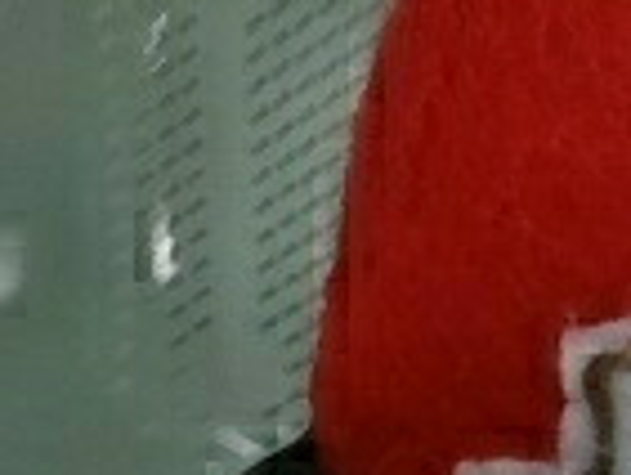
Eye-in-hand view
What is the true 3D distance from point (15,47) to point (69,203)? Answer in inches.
1.7
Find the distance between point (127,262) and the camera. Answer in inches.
14.1
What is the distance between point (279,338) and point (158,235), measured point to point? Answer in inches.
1.6
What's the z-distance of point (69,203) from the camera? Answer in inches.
14.0
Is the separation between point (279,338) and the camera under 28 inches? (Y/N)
Y
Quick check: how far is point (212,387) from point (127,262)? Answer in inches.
1.5
